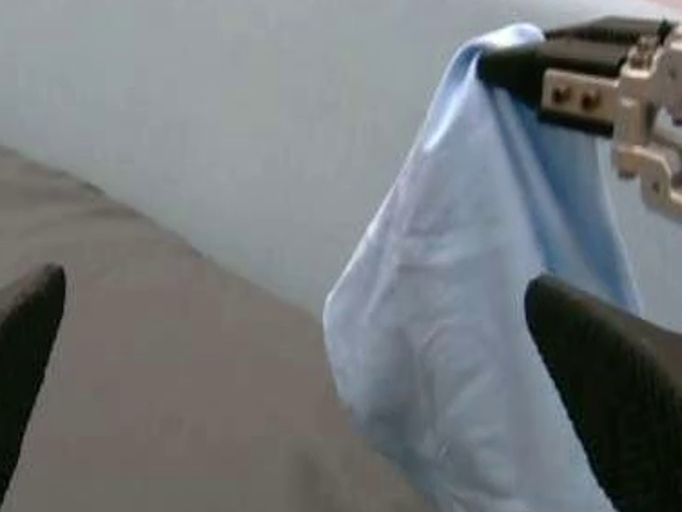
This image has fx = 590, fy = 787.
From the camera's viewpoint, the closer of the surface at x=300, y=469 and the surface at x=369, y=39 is the surface at x=300, y=469.
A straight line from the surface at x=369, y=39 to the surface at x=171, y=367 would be 36.9cm long.
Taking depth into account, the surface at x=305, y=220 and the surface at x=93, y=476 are 41.7cm apart.
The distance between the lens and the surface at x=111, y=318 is 50.7cm.
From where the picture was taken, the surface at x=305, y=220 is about 73.5cm away.
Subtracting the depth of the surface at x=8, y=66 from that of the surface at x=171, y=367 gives -26.9cm.
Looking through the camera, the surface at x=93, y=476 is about 35.9cm away.
